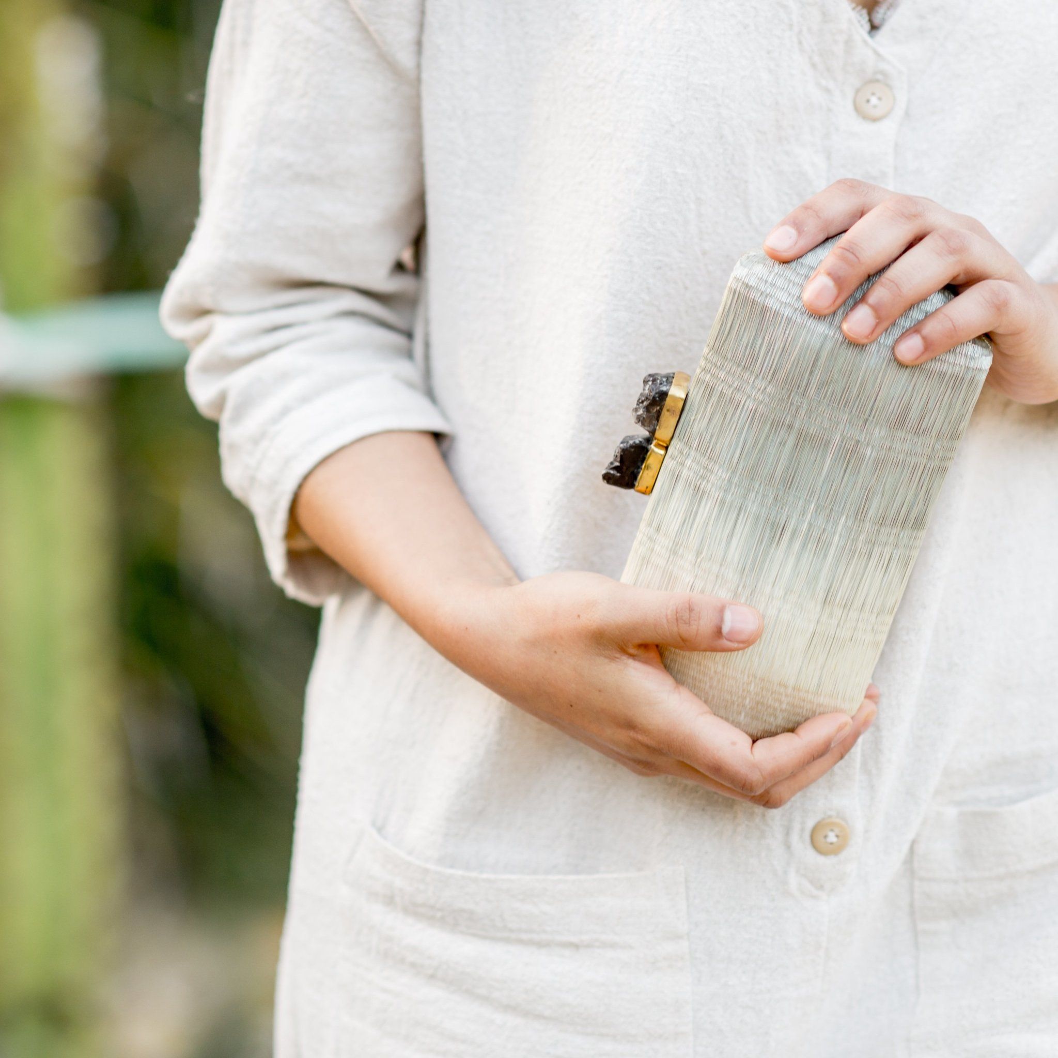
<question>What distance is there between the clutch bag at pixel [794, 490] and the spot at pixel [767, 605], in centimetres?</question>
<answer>4.7 cm</answer>
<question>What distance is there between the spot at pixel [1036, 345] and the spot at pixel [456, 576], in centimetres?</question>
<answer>26.8 cm</answer>
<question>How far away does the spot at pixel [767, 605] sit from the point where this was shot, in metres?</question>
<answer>0.684 m</answer>
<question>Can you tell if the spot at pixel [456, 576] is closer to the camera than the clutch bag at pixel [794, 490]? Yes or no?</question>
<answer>no</answer>
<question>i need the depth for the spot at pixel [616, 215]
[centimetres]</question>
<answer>75.3 cm</answer>
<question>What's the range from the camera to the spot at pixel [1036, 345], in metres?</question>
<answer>0.707 m</answer>
